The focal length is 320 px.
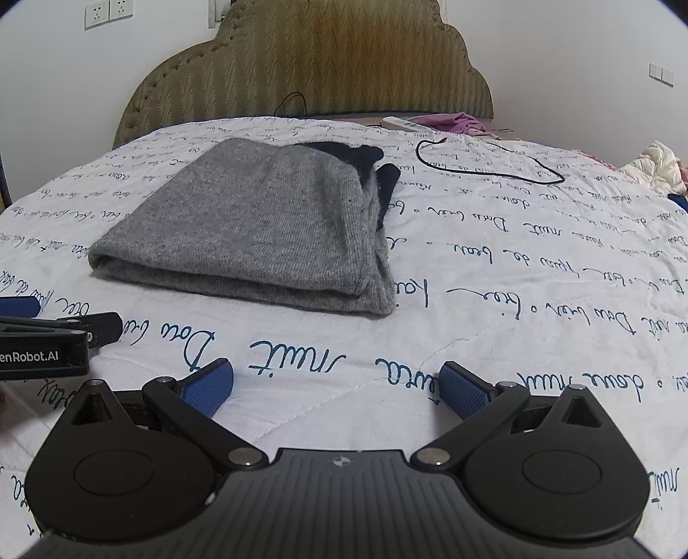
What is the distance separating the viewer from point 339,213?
0.20 meters

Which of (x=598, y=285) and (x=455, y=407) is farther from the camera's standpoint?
(x=598, y=285)

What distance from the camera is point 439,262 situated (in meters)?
0.22

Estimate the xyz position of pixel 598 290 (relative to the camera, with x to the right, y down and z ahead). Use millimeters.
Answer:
(208, 2, 197)

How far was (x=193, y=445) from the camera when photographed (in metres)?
0.06

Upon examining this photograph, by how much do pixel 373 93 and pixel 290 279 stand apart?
1.37m

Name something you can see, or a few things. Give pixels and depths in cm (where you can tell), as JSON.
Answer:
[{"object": "garment", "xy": [258, 232], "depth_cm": 20.6}, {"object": "white power strip", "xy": [404, 125]}, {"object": "black cable", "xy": [483, 173]}]

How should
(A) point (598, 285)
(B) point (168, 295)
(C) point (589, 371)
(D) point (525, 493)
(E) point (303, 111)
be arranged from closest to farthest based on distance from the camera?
1. (D) point (525, 493)
2. (C) point (589, 371)
3. (B) point (168, 295)
4. (A) point (598, 285)
5. (E) point (303, 111)

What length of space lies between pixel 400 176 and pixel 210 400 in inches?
13.16

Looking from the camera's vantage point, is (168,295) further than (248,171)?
No

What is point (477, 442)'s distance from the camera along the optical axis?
0.197 ft

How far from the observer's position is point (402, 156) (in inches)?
18.18

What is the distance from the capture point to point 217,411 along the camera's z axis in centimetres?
12.2

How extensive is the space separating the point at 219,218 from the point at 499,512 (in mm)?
230

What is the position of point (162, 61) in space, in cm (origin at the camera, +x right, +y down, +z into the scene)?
(-58.8, -74.6, 73.4)

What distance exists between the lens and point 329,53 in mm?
1011

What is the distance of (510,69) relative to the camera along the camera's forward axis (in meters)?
1.50

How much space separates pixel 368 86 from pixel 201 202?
4.189 feet
